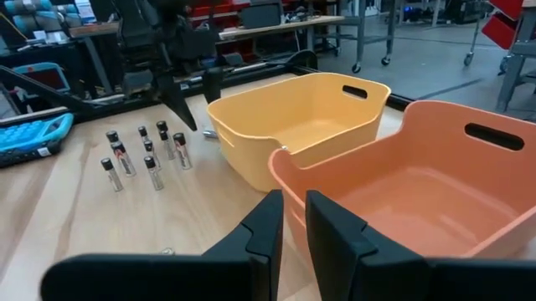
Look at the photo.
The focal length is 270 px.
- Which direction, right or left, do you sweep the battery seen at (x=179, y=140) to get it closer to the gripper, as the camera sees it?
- Right
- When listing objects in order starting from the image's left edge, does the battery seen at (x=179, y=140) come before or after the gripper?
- Before
